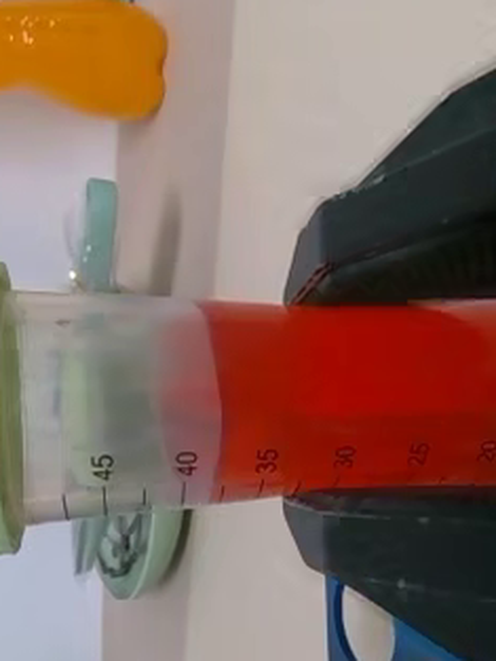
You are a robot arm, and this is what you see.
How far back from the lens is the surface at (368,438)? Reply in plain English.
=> Its depth is about 3.8 in.
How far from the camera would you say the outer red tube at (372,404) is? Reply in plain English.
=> The camera is 3.8 in from the outer red tube at (372,404).
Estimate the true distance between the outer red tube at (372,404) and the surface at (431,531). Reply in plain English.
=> 1.1 in or so.
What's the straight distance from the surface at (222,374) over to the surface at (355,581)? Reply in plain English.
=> About 1.1 in.
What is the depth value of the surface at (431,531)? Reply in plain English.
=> About 2.8 in from the camera.
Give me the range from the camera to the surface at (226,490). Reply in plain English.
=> 3.9 in from the camera.
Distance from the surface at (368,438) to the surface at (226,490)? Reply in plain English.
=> I'd say 0.7 in.
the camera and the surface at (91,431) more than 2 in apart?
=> yep
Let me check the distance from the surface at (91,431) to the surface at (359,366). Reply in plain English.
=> It's about 1.2 in.
